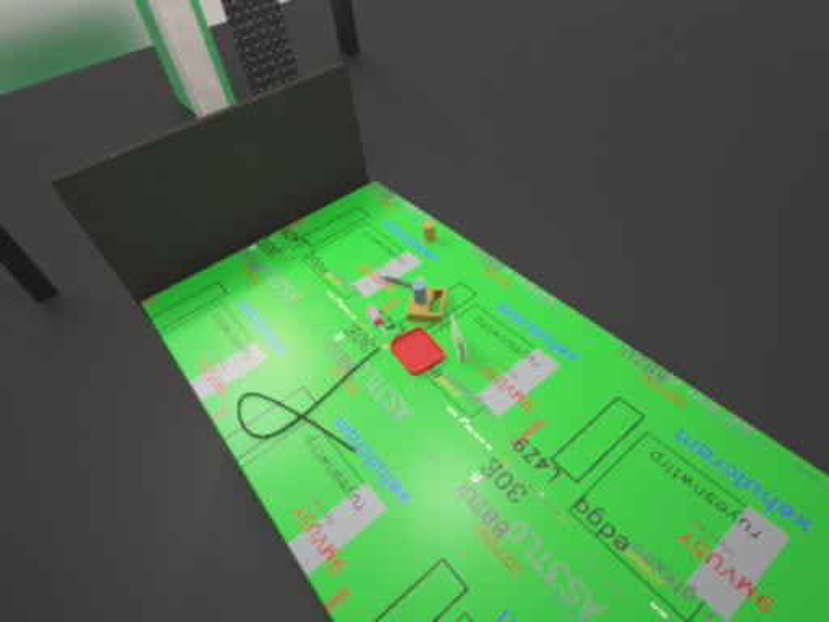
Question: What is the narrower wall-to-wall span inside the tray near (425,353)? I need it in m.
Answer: 0.07

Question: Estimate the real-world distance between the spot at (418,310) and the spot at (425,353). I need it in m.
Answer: 0.10

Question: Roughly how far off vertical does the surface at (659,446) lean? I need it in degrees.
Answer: 90

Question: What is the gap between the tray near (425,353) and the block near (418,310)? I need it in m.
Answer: 0.02

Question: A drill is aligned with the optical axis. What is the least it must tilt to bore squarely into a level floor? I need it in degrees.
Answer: 43

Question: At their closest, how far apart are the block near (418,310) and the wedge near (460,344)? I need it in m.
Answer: 0.04

